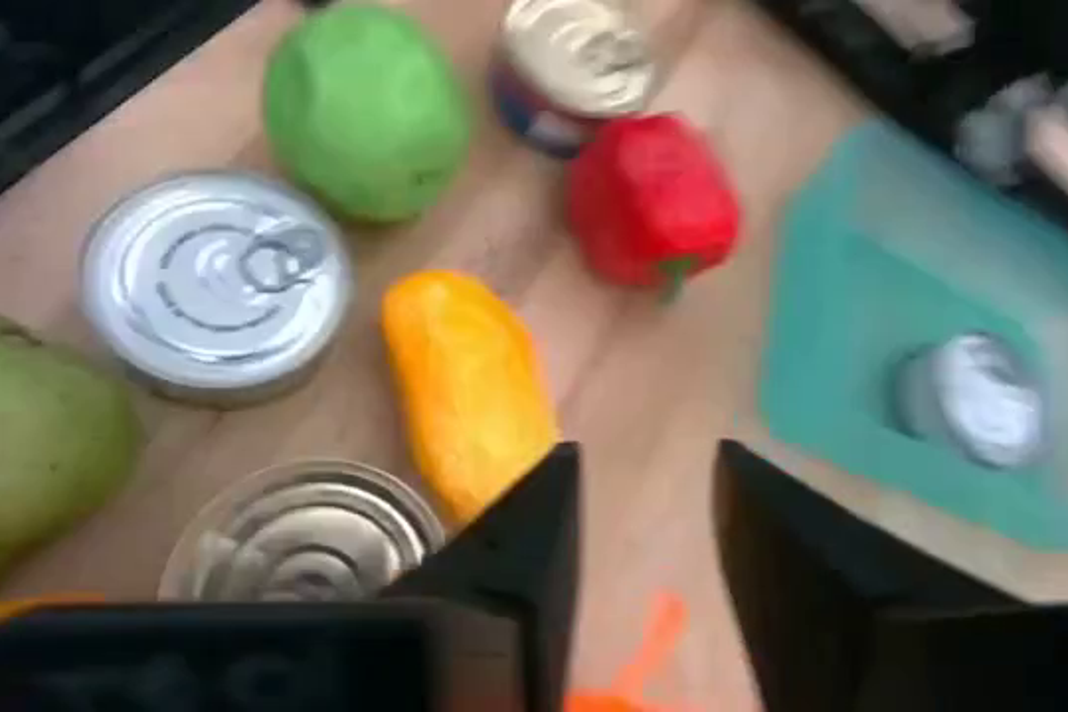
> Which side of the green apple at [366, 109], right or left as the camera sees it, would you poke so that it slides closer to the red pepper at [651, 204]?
left
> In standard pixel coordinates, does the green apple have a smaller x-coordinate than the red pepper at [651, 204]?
yes
